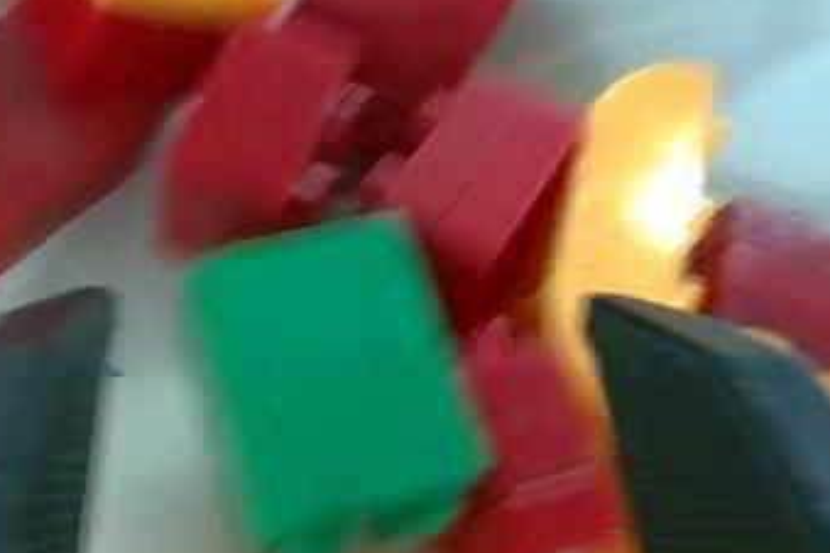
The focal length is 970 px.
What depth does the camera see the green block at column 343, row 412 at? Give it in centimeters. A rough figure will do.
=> 12
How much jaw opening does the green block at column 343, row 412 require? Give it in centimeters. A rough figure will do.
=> 3
